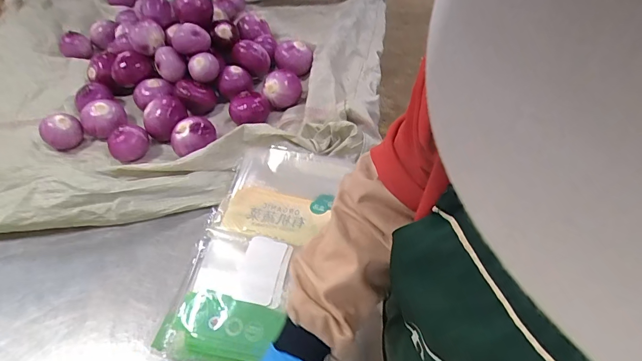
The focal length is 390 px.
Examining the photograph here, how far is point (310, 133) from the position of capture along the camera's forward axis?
726mm

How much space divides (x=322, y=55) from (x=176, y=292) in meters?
0.556

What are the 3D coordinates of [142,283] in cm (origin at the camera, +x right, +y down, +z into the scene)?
(-27.6, 16.0, 59.7)

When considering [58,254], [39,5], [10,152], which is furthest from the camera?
[39,5]

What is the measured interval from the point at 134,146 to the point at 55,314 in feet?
1.059

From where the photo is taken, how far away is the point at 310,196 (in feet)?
2.236

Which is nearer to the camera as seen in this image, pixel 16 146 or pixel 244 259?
pixel 244 259

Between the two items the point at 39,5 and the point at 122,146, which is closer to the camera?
the point at 122,146

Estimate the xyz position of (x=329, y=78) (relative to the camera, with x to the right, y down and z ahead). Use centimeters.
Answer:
(1.8, -21.0, 79.0)

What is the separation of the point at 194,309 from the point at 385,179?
352mm

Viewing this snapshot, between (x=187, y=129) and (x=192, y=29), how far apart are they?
0.213m

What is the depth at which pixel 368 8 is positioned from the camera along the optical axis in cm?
100.3

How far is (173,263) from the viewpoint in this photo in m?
0.618

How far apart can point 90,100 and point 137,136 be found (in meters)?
0.154

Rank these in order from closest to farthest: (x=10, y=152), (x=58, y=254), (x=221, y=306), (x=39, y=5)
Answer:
(x=221, y=306) < (x=58, y=254) < (x=10, y=152) < (x=39, y=5)

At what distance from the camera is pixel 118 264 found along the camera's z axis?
0.619 m

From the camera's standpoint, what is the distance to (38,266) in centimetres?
61.8

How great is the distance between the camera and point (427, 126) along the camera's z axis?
303 mm

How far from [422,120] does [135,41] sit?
0.714m

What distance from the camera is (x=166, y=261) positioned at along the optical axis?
61.9cm

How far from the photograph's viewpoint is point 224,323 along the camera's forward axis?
539 mm

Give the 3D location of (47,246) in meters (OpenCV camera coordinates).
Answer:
(-0.458, 0.110, 0.645)

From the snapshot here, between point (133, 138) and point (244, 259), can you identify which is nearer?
point (244, 259)
